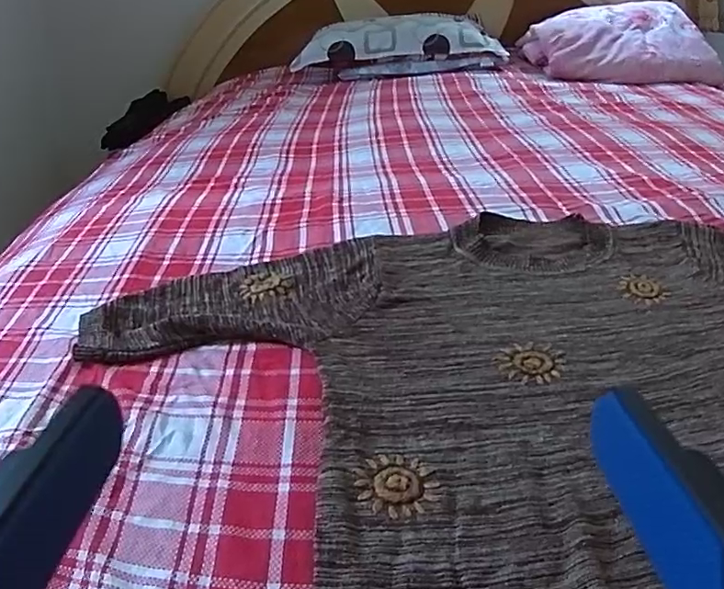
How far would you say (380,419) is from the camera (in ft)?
1.30

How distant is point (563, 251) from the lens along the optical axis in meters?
0.58

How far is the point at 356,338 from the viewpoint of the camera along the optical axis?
1.587 feet

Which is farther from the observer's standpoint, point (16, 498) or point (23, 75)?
point (23, 75)

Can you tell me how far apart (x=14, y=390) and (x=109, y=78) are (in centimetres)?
185.4

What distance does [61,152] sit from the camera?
75.66 inches

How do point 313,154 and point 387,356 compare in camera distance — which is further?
point 313,154

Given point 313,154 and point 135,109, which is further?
point 135,109

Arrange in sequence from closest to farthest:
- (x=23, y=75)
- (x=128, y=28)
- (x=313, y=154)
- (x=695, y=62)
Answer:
(x=313, y=154), (x=695, y=62), (x=23, y=75), (x=128, y=28)

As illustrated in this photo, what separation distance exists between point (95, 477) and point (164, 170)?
98.2cm

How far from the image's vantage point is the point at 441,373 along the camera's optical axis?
0.43 meters

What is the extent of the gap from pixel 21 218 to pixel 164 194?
1190mm

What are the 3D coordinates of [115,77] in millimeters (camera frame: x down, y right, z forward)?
(-817, -959, 1903)

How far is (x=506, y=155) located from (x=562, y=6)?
3.948 ft

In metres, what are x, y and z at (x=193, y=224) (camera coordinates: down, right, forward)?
(-0.092, -0.229, 0.734)

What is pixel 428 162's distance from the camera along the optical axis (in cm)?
89.7

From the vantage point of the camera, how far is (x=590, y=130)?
37.27 inches

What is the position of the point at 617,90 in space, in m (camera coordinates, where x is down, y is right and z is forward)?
(-0.494, 0.647, 1.235)

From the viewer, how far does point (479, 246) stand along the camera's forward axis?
1.914 feet

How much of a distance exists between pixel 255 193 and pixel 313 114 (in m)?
0.50

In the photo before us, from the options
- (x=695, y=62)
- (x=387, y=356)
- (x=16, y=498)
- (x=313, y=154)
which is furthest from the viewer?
(x=695, y=62)

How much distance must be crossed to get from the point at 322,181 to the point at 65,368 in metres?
0.50

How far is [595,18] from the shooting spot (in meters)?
1.41
